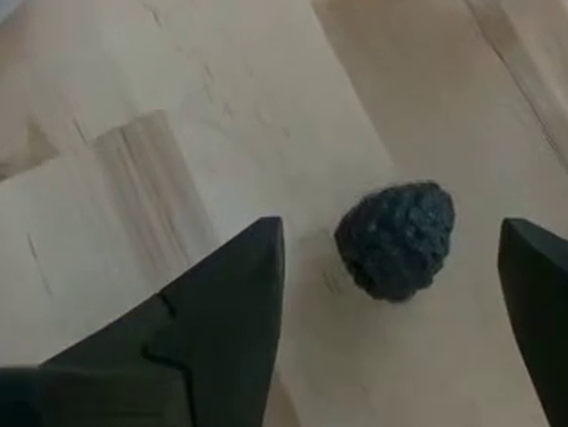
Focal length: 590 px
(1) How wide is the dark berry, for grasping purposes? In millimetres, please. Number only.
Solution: 26
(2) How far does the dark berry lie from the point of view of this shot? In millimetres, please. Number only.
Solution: 121
